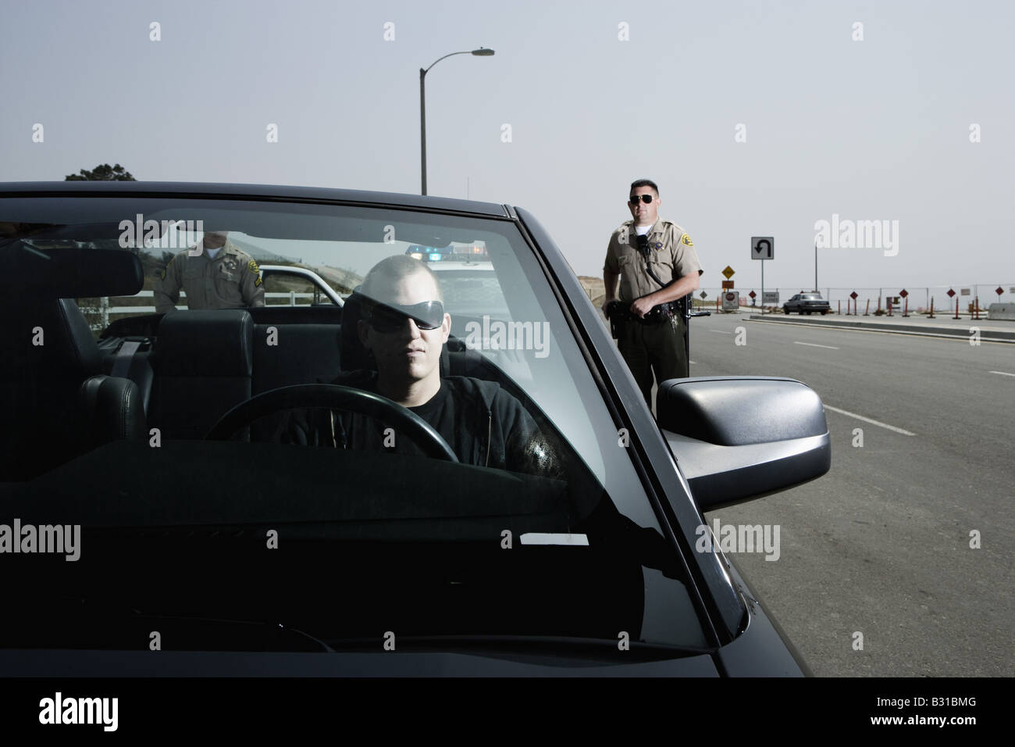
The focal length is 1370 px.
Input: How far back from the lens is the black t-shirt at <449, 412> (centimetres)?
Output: 236.8 centimetres
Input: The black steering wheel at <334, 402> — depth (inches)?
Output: 92.6 inches
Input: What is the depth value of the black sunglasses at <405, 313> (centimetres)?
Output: 242.9 centimetres
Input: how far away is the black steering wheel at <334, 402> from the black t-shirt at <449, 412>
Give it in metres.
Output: 0.198 metres
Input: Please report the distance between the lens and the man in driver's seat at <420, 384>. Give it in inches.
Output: 94.5 inches
